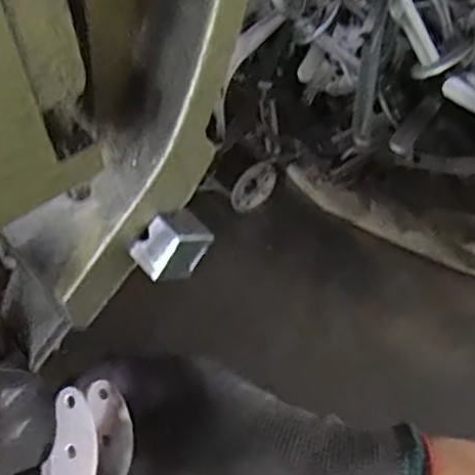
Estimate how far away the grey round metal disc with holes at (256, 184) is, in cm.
46.3
